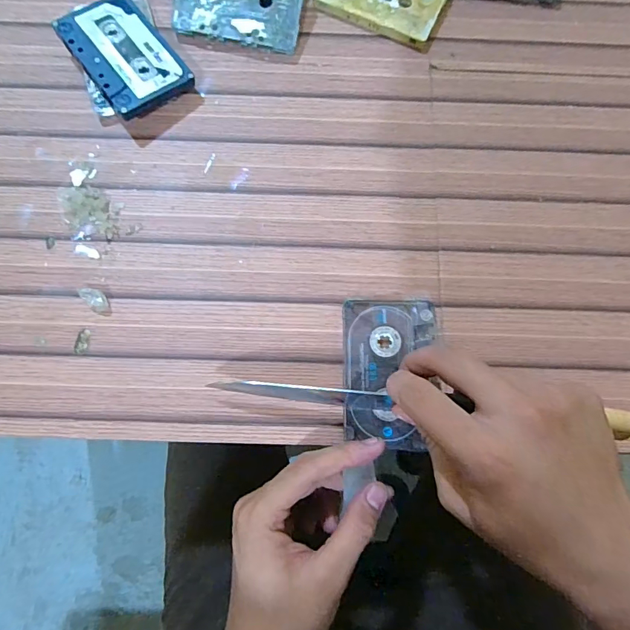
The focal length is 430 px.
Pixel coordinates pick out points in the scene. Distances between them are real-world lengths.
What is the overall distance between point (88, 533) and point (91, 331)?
0.854 metres

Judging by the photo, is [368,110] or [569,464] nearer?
[569,464]

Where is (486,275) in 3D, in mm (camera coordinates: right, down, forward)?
(125, -29, 326)

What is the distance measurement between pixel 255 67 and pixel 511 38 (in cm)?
21.5

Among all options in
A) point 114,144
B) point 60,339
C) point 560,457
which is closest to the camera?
point 560,457

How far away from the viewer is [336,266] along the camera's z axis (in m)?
0.319

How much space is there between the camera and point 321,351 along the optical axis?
0.303 metres

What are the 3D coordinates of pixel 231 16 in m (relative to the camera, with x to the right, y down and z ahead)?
(-0.067, -0.239, 0.350)

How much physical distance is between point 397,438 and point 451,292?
0.114 metres

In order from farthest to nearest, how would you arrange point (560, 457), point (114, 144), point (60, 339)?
point (114, 144), point (60, 339), point (560, 457)

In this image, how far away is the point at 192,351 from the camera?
0.299 m

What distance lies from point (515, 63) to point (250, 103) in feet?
0.724

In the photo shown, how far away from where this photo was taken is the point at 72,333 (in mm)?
296

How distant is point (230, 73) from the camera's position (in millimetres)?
355

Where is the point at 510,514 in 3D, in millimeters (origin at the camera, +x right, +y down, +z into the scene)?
(89, 92, 202)

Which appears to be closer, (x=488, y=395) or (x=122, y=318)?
(x=488, y=395)

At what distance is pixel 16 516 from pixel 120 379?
3.021ft

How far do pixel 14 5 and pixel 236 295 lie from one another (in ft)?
1.045

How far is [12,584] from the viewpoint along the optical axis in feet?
2.956

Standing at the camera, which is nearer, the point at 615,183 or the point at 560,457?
the point at 560,457

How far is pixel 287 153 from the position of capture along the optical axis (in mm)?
338

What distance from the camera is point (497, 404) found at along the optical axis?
215 millimetres

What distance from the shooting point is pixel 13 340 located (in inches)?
11.52
